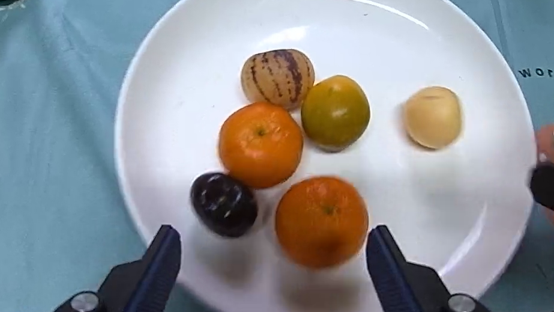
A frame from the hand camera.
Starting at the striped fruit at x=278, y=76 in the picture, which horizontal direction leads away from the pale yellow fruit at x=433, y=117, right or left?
Left.
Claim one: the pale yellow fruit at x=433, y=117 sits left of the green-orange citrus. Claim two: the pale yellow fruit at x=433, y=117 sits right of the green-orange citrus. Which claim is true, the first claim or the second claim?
The second claim.
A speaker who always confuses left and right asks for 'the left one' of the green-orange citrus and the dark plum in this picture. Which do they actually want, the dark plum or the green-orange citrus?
The green-orange citrus.
